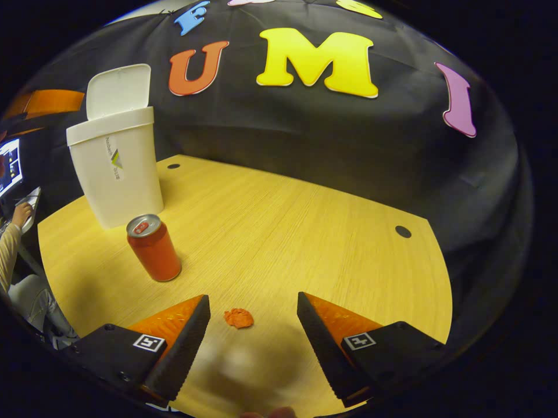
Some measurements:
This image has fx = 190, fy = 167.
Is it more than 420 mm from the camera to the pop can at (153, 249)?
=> Nope.
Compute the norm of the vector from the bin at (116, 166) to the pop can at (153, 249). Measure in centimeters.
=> The vector from the bin at (116, 166) to the pop can at (153, 249) has a length of 21.7 cm.
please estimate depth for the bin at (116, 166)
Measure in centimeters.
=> Seen from the camera, the bin at (116, 166) lies at a depth of 24.0 cm.
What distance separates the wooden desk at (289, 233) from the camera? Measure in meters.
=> Relative to the camera, the wooden desk at (289, 233) sits at a depth of 0.374 m.
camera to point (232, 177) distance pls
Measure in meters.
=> In this image, the depth of point (232, 177) is roughly 0.575 m.
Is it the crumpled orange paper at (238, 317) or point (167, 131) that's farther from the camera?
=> Of the crumpled orange paper at (238, 317) and point (167, 131), the more remote from the camera is point (167, 131).
